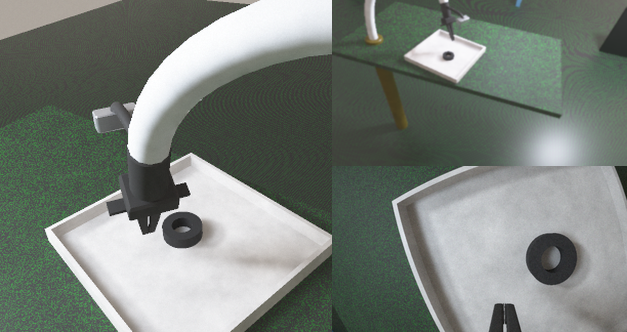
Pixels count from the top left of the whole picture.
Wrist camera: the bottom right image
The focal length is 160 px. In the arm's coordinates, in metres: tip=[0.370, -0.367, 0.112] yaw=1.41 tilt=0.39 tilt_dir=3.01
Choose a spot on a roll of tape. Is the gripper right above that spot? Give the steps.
Roll of tape: pixel (564, 262)
Spot straight below the gripper: (502, 285)
Offset right in the picture: about 0.074 m
Offset up in the picture: about 0.034 m
Picture right, in the arm's axes = (cos(yaw), sin(yaw)) = (cos(1.41), sin(1.41)) = (0.160, 0.987)
Picture up, in the arm's axes = (-sin(yaw), cos(yaw)) = (-0.987, 0.160)
Move = offset right * picture right + offset up * picture up = 0.074 * (0.160, 0.987) + 0.034 * (-0.987, 0.160) = (-0.022, 0.078) m
Goal = tip + move = (0.370, -0.367) + (-0.022, 0.078) = (0.348, -0.289) m
Length of the move = sqrt((-0.022)^2 + 0.078^2) = 0.081 m
Lined up (within 0.02 m)? 0.081 >= 0.02, so no
